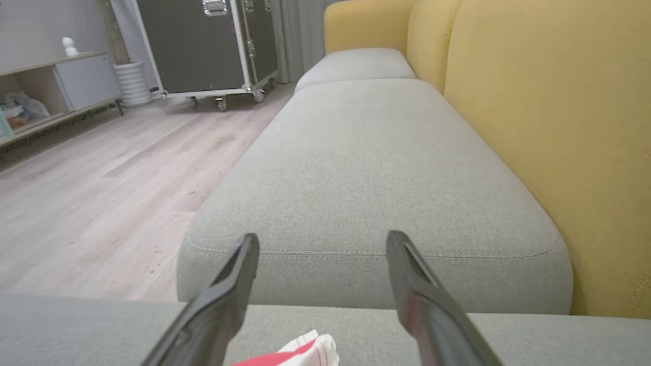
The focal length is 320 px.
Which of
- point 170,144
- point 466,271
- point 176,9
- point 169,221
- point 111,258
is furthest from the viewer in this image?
point 176,9

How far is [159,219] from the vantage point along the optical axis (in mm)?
1124

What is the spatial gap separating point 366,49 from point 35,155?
2.180 meters

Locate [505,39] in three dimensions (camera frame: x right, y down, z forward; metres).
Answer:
(0.392, -0.312, 0.726)

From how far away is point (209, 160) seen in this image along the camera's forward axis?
62.70 inches

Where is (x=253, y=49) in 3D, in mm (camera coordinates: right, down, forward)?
(-523, -960, 2387)

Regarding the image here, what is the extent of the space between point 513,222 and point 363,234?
0.201 meters

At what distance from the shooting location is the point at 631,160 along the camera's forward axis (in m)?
0.350

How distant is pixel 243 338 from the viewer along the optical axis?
0.829 ft

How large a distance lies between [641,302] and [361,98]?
0.778 metres

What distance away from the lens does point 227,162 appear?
156.4 cm

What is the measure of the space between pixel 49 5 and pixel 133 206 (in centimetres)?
216.4

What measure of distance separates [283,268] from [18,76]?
2695mm

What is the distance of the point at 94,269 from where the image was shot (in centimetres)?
89.9

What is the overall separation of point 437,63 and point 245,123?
4.080 feet

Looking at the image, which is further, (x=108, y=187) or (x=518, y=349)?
(x=108, y=187)

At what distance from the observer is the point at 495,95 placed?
0.755 meters

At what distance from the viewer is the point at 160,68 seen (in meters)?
2.314

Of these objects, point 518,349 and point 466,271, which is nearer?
point 518,349

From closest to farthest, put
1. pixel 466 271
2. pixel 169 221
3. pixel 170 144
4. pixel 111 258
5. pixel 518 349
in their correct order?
pixel 518 349
pixel 466 271
pixel 111 258
pixel 169 221
pixel 170 144

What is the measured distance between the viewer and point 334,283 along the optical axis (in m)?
0.397

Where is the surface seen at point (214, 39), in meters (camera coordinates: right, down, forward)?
(-0.740, -0.953, 2.202)

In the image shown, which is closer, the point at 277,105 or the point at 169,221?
the point at 169,221
